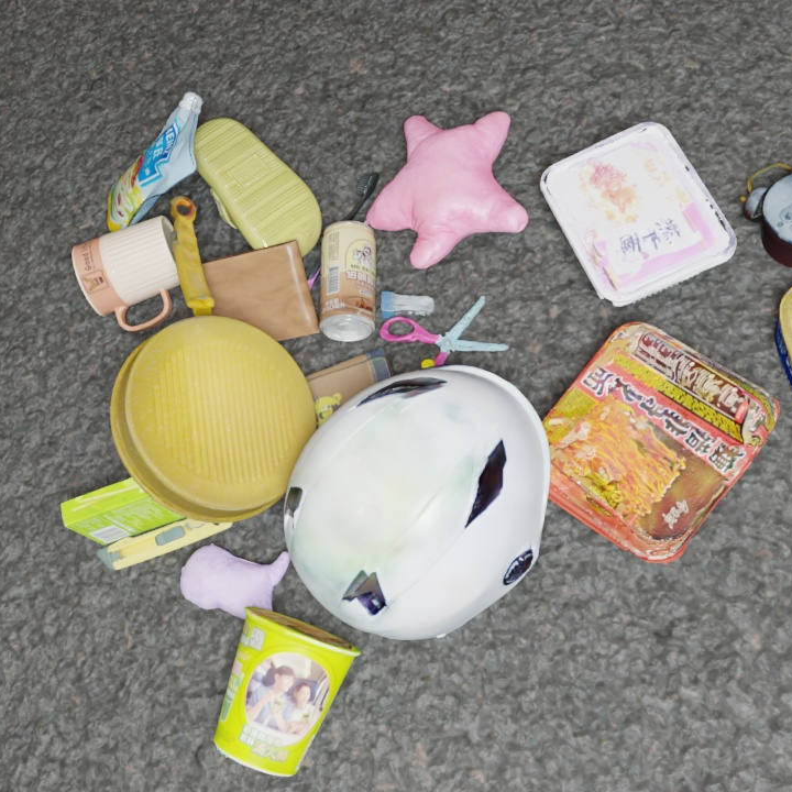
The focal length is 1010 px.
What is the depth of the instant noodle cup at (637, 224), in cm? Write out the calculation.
Opposite edges: (599, 141), (677, 284)
Real size ≈ 16.0 cm
Apparent size = √((677 − 599)² + (284 − 141)²) = 163 px
Depth = focal length × real size / apparent size = 1010 × 16.0 / 163 = 99.1 cm
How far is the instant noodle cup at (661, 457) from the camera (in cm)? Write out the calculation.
Opposite edges: (710, 358), (585, 523)
Real size ≈ 18.5 cm
Apparent size = √((710 − 585)² + (523 − 358)²) = 207 px
Depth = focal length × real size / apparent size = 1010 × 18.5 / 207 = 90.3 cm
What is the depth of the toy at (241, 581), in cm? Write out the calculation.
Opposite edges: (181, 570), (281, 580)
Real size ≈ 9.8 cm
Apparent size = √((281 − 181)² + (580 − 570)²) = 100 px
Depth = focal length × real size / apparent size = 1010 × 9.8 / 100 = 99.0 cm
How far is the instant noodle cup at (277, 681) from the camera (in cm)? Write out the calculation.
Opposite edges: (304, 621), (243, 765)
Real size ≈ 13.9 cm
Apparent size = √((304 − 243)² + (765 − 621)²) = 156 px
Depth = focal length × real size / apparent size = 1010 × 13.9 / 156 = 90.0 cm
